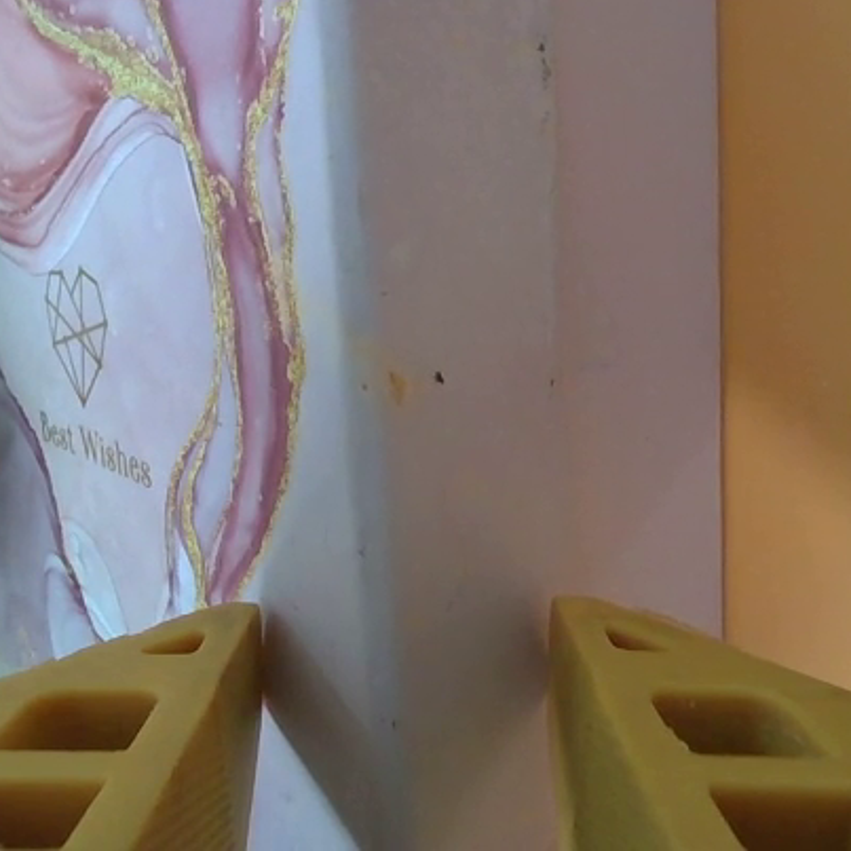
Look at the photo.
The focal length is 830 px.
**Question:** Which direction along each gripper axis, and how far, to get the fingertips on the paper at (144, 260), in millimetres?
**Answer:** Shift 33 mm to the left, 34 mm up and 29 mm forward.

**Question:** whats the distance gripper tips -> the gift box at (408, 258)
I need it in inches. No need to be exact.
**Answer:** Something like 2 in.

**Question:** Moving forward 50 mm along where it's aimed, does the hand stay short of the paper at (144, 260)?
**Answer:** No.

